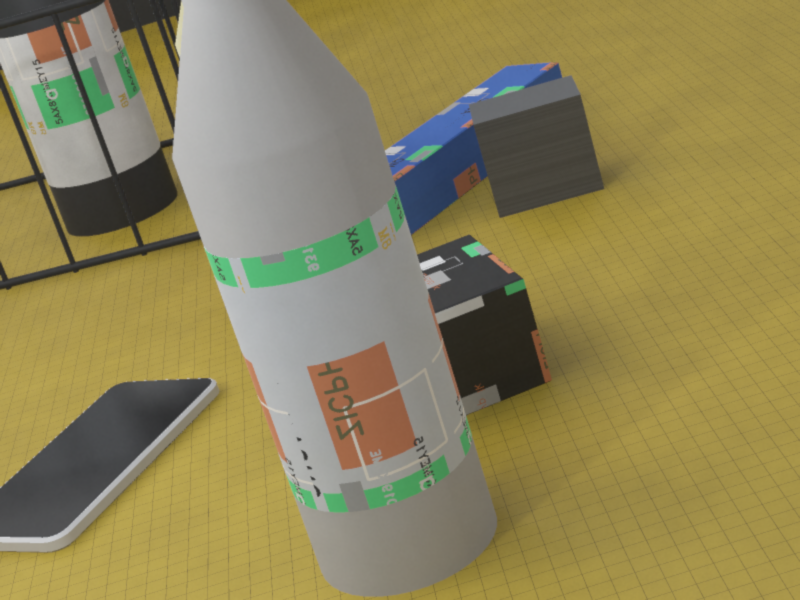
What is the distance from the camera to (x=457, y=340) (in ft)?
2.42

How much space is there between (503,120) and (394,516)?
38.9 centimetres

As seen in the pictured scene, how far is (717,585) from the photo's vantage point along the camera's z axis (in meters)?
0.58

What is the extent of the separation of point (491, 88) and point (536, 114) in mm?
150

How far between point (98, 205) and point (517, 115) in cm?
36.4

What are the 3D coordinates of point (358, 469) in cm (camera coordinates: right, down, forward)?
(-1.6, 6.4, 60.7)

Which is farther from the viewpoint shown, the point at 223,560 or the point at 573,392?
the point at 573,392

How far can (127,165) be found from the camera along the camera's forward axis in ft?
3.81

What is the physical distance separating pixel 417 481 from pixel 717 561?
116mm

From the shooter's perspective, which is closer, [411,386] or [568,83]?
[411,386]

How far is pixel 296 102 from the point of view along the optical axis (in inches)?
22.10

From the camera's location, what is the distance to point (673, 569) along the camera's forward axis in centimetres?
59.2

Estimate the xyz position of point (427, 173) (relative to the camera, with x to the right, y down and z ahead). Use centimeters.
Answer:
(1.7, -7.9, 99.9)

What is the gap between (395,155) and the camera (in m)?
1.02

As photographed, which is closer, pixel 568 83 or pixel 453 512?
pixel 453 512

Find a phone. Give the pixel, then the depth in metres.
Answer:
(96, 461), 0.801 metres

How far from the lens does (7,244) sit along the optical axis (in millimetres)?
1221

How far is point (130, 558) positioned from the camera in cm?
71.8
